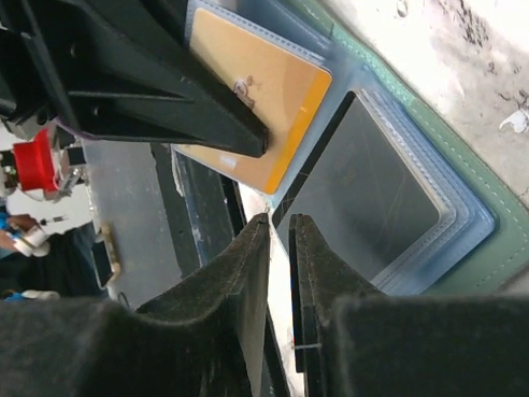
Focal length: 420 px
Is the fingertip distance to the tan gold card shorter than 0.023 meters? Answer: No.
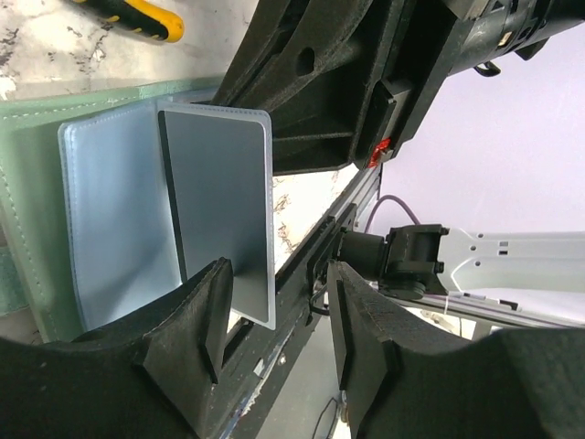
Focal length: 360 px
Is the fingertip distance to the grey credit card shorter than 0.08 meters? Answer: Yes.
